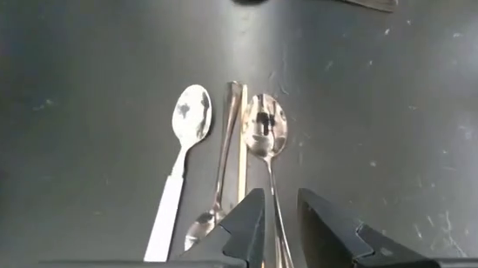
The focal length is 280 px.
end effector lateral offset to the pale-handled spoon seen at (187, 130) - Left by 7.3 cm.
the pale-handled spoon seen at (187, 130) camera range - 24.4 cm.
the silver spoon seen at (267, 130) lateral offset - Left by 0.4 cm.
